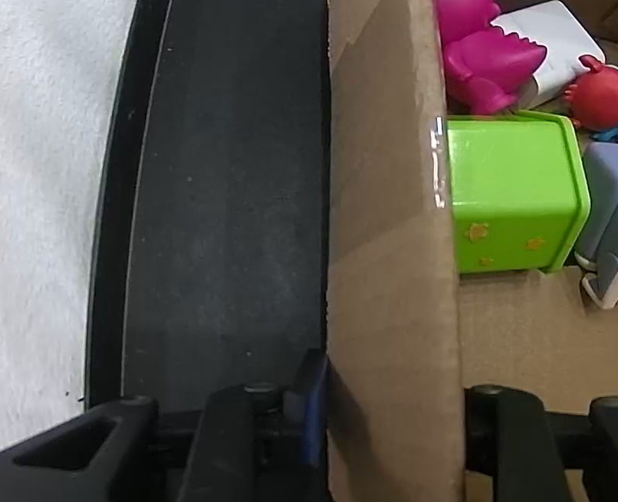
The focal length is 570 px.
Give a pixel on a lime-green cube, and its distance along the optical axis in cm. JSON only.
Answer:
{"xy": [511, 196], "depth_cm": 15.2}

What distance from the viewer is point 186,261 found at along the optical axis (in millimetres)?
191

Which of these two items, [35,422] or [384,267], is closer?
[384,267]

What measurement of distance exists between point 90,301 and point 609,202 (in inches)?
6.51

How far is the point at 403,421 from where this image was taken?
10.6 centimetres

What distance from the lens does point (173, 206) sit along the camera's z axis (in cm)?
19.5

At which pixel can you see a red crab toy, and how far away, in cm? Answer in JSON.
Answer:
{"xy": [601, 93], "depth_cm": 18.7}

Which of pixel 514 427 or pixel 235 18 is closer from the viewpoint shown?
pixel 514 427

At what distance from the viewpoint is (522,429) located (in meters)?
0.084

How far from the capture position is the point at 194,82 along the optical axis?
0.207m

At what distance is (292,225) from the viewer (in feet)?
0.652

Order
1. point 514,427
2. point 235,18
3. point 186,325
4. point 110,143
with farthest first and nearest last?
point 235,18 > point 186,325 > point 110,143 > point 514,427

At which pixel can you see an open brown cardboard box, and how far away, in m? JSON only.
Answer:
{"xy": [392, 192], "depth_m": 0.114}

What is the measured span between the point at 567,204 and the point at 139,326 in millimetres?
139

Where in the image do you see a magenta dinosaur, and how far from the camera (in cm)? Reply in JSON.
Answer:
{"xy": [477, 39], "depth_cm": 17.9}

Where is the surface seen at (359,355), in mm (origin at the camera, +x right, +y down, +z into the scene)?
(11, 24, 130)

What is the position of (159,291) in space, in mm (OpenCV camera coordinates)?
(-50, 14, 188)

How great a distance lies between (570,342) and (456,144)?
0.092m

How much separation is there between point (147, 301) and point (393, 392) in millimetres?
104

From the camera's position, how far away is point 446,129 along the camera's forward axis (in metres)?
0.102

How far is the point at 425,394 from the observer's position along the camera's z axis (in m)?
0.098
